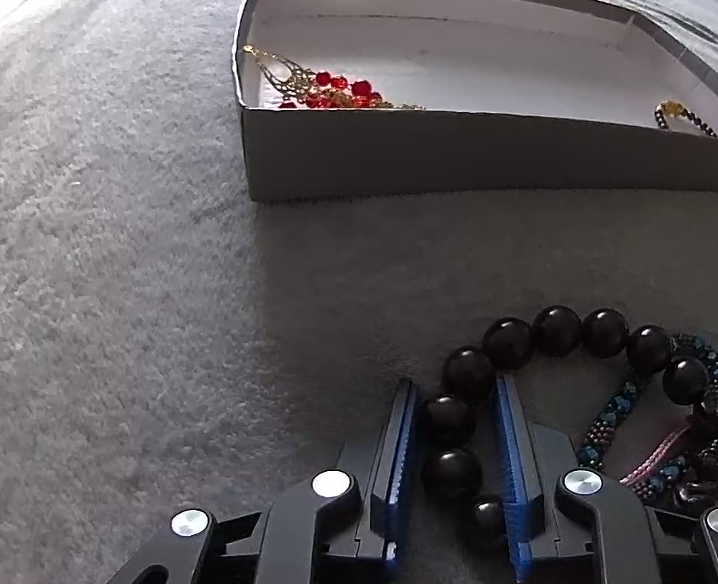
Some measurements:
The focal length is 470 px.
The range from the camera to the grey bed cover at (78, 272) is 137 millimeters.
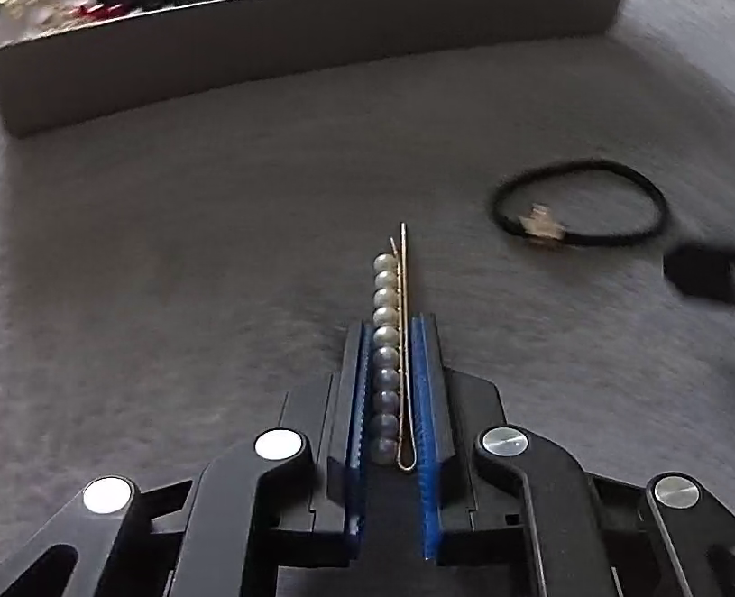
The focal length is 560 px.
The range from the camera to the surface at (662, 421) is 117 millimeters.
